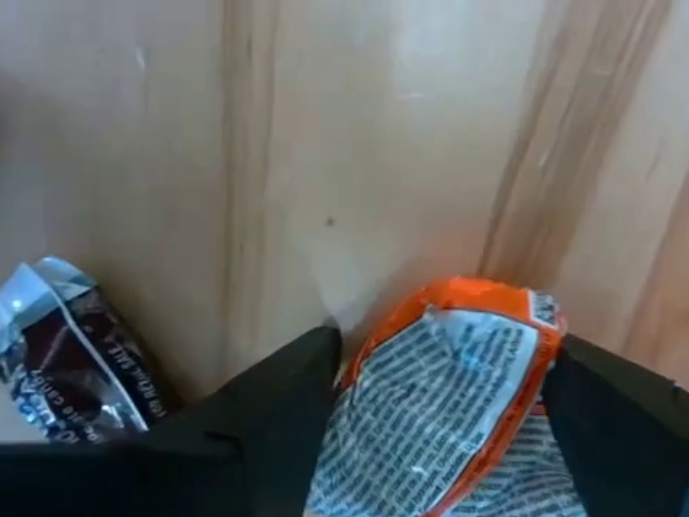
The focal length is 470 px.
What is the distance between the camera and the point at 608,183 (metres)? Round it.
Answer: Its depth is about 0.09 m.
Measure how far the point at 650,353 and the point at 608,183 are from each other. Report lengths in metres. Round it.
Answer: Around 0.05 m.
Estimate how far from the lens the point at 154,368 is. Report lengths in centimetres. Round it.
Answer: 10 cm from the camera.
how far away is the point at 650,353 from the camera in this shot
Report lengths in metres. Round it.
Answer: It's roughly 0.11 m from the lens.
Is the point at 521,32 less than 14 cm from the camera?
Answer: Yes.
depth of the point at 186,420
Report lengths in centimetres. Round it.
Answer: It's about 7 cm away.
